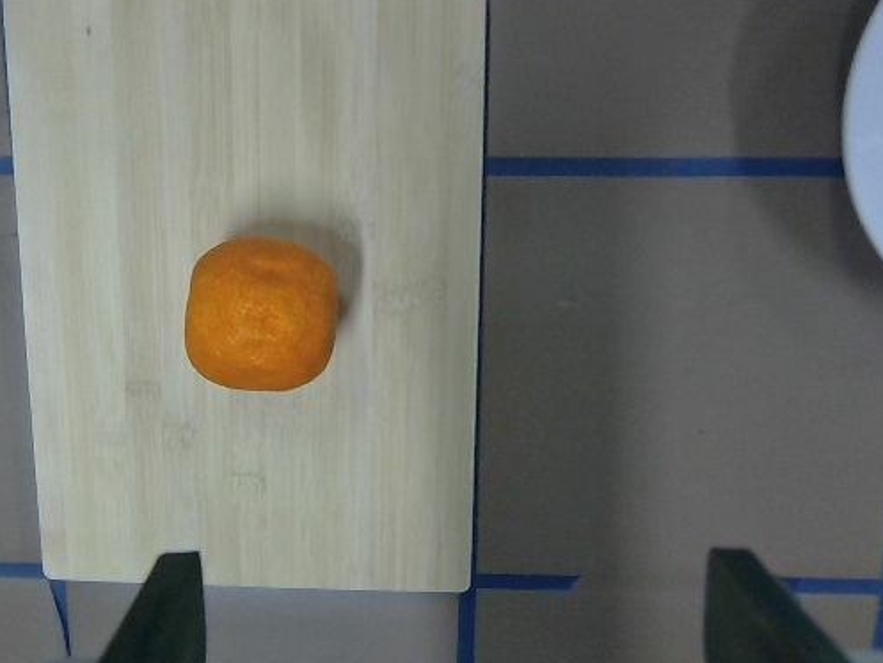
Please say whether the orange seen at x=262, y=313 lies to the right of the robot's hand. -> no
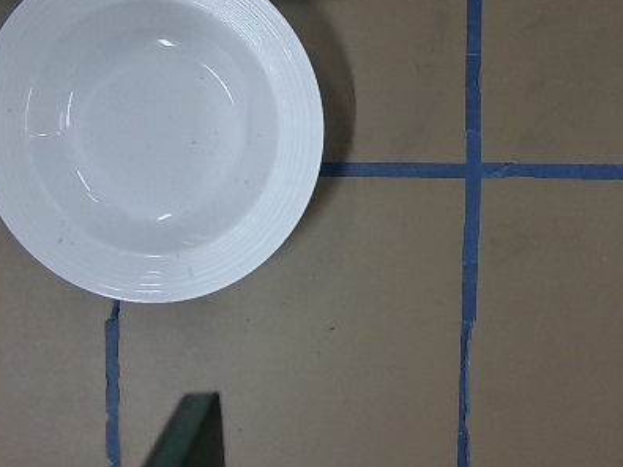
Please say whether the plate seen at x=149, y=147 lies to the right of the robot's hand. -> no
